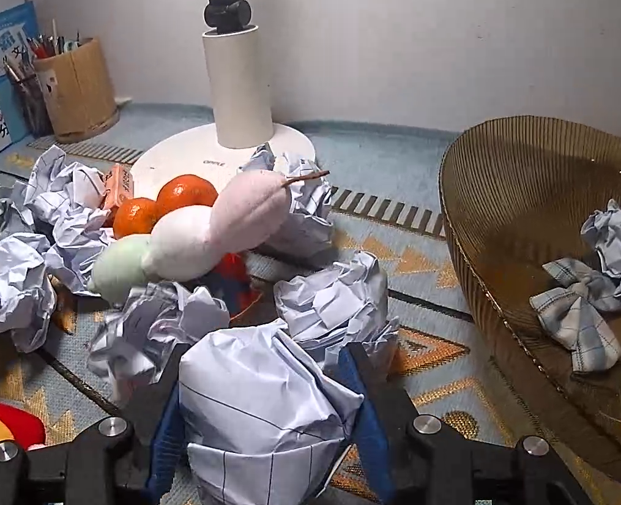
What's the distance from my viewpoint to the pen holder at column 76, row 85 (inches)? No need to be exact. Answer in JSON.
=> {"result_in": 13}
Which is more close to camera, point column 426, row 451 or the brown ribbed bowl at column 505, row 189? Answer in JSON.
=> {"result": "point column 426, row 451"}
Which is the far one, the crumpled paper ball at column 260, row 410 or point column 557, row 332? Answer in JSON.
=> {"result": "point column 557, row 332"}
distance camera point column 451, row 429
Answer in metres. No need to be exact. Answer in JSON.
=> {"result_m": 0.07}
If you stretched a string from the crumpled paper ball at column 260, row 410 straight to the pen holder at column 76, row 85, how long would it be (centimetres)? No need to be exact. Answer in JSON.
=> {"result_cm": 43}
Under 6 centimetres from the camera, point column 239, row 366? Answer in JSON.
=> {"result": false}
